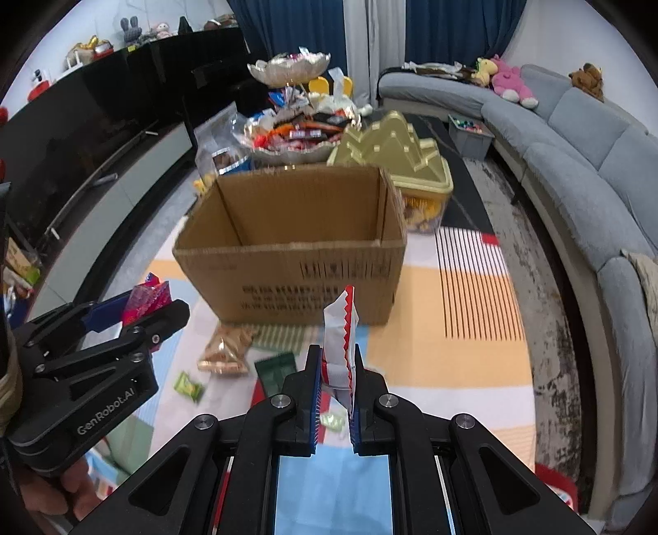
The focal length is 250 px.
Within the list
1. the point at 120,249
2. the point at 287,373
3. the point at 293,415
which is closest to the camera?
the point at 293,415

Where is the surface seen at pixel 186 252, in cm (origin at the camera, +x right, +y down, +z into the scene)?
(-14.4, -3.0, 21.9)

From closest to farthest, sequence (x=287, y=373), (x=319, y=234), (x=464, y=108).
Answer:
(x=287, y=373) → (x=319, y=234) → (x=464, y=108)

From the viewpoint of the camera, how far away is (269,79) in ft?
1.36

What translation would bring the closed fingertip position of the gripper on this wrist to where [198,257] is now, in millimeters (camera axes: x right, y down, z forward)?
(-132, -62, 93)

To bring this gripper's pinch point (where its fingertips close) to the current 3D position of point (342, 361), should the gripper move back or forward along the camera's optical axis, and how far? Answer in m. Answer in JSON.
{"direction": "back", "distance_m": 0.023}

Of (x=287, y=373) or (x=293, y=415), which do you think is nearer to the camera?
(x=293, y=415)

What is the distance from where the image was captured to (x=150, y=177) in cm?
109.6

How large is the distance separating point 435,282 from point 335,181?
209 millimetres

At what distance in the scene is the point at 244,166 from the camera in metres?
0.36

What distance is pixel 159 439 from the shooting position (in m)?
0.24

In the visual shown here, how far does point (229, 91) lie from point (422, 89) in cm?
141.5

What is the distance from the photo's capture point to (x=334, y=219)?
36.1 cm

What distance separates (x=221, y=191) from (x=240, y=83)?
1929 millimetres

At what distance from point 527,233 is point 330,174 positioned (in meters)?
1.16

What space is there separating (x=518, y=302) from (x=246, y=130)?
3.385 feet

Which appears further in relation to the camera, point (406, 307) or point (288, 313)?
point (406, 307)

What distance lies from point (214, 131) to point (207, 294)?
1.487 ft

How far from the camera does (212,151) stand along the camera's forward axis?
473 mm

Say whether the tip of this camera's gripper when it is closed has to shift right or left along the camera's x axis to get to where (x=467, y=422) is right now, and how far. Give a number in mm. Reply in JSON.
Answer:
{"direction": "right", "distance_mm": 38}

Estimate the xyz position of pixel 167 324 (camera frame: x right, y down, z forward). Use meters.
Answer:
(-0.094, 0.024, 0.121)

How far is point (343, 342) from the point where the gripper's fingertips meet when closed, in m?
0.03

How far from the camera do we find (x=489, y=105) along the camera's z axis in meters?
1.13

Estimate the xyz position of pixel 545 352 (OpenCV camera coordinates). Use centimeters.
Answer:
(75.1, 24.5, 63.2)

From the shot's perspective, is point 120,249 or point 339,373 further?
point 120,249

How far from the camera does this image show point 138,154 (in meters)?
1.01

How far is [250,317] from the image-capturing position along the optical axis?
12.37 inches
